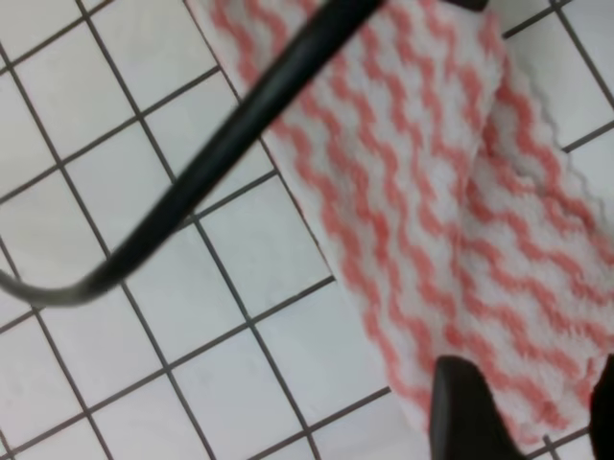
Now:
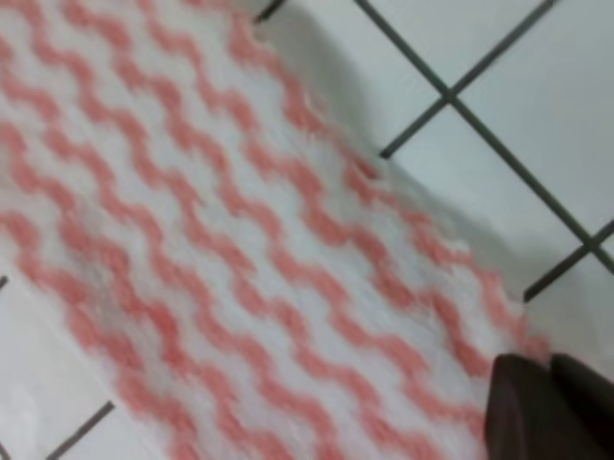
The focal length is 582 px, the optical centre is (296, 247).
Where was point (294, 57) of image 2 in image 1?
[523, 65]
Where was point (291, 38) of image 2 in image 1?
[524, 52]
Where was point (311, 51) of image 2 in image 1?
[536, 64]
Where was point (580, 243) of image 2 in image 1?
out of view
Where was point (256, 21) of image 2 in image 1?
[502, 34]
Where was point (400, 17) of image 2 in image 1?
[603, 57]
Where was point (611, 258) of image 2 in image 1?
out of view
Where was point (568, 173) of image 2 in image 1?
out of view
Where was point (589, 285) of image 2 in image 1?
out of view
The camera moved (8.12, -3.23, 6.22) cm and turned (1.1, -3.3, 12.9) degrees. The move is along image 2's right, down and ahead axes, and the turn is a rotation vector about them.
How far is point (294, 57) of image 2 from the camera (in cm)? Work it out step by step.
Match in image 1: (523, 65)
Lens distortion: small
With the camera's turn undone = (523, 65) rotated by (-1.1, 3.3, -12.9) degrees = (514, 23)
Disparity in x = 514 − 294 = 220 px
Pixels from centre = 514 − 296 = 218 px
Depth = (focal length × move right − pixels from centre × move ahead) ÷ disparity = (582 × 8.12 − 218 × 6.22) ÷ 220 = (4725.84 − 1355.96) ÷ 220 = 3369.88 ÷ 220 = 15.3 cm
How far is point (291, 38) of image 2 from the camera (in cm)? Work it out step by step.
Match in image 1: (524, 52)
Lens distortion: small
With the camera's turn undone = (524, 52) rotated by (-1.1, 3.3, -12.9) degrees = (512, 10)
Disparity in x = 512 − 291 = 221 px
Pixels from centre = 512 − 296 = 216 px
Depth = (focal length × move right − pixels from centre × move ahead) ÷ disparity = (582 × 8.12 − 216 × 6.22) ÷ 221 = (4725.84 − 1343.52) ÷ 221 = 3382.32 ÷ 221 = 15.3 cm
